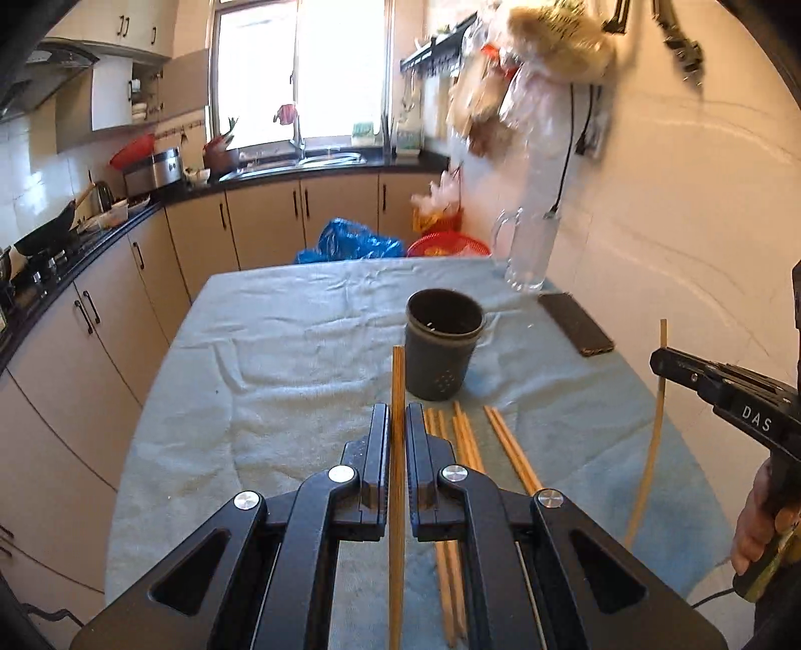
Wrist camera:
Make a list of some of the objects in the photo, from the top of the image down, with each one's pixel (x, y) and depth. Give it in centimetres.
1. clear plastic bag: [532, 106]; 54.0 cm
2. metal sink: [337, 158]; 143.9 cm
3. blue plastic bag: [341, 239]; 92.2 cm
4. red plastic basket: [448, 243]; 102.2 cm
5. clear glass pitcher: [526, 263]; 52.9 cm
6. dark gray cup: [444, 327]; 34.5 cm
7. black smartphone: [587, 337]; 43.5 cm

